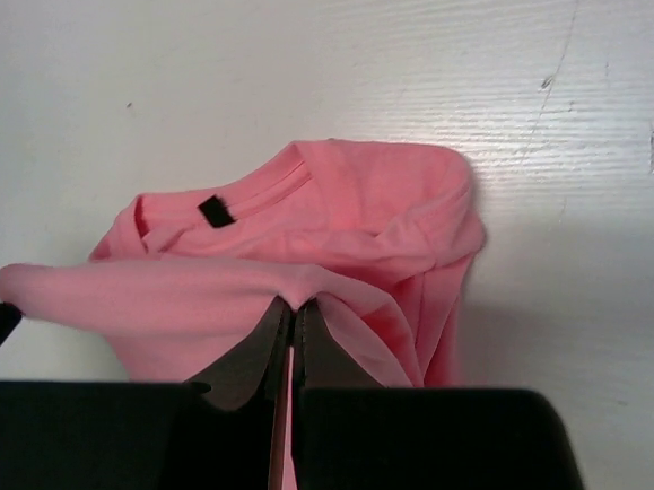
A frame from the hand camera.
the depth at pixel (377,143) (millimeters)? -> 237
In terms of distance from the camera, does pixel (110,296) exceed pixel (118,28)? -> No.
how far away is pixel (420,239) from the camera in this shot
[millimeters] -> 220
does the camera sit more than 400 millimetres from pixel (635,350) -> No.
